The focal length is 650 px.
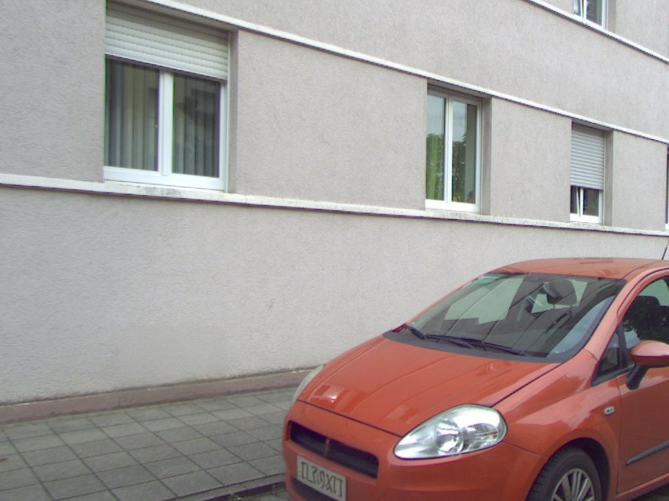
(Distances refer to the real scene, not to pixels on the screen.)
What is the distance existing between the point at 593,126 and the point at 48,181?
26.7ft

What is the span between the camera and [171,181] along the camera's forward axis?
6067 millimetres

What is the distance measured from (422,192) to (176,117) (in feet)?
9.51

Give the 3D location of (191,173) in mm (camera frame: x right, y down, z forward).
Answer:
(-1419, -740, 6625)

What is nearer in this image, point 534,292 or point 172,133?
point 534,292

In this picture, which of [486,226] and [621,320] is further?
[486,226]

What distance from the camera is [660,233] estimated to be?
11.1 metres

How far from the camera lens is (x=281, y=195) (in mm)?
6565

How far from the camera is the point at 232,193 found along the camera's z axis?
20.4 feet

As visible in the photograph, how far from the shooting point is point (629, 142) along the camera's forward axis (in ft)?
34.5

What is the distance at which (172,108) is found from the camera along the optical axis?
6.49 m

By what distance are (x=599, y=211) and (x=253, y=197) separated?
21.3 feet

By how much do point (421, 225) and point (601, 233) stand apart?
3912mm

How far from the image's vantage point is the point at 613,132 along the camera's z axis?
33.9 ft

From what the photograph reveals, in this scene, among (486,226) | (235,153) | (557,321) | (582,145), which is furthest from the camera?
(582,145)

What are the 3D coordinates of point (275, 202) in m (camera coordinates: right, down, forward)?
(-0.57, -0.45, 6.48)

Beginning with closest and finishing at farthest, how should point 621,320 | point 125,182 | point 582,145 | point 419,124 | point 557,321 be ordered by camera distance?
point 621,320
point 557,321
point 125,182
point 419,124
point 582,145

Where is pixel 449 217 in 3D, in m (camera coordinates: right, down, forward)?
(1.41, -0.39, 7.94)

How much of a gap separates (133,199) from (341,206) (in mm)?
2194

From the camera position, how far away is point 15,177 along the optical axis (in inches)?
202

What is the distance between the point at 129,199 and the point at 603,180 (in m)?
7.72

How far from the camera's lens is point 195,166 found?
666cm
